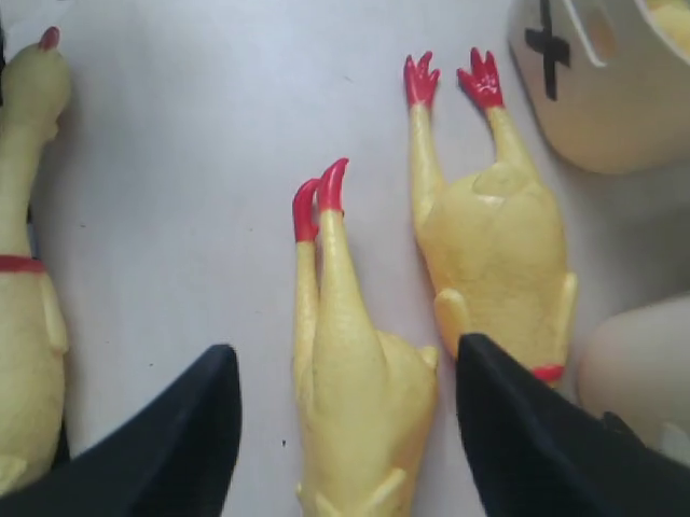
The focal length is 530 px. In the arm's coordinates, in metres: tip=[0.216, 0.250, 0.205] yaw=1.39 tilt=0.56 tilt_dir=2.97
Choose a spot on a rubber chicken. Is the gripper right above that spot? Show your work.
Rubber chicken: at (487, 228)
Where the gripper would land: (342, 362)
Error right in the image ≈ 0.078 m
Error up in the image ≈ 0.070 m
Image right, in the arm's axes = (cos(yaw), sin(yaw)) = (cos(1.39), sin(1.39)) = (0.180, 0.984)
Image up, in the arm's axes = (-sin(yaw), cos(yaw)) = (-0.984, 0.180)
Move = error right × image right + error up × image up = 0.078 × (0.180, 0.984) + 0.070 × (-0.984, 0.180) = (-0.055, 0.089) m
Target = tip + move = (0.216, 0.250) + (-0.055, 0.089) = (0.161, 0.339) m
Distance to move = √((-0.055)² + 0.089²) = 0.105 m
Lined up (within 0.02 m)? 0.105 ≥ 0.02, so no
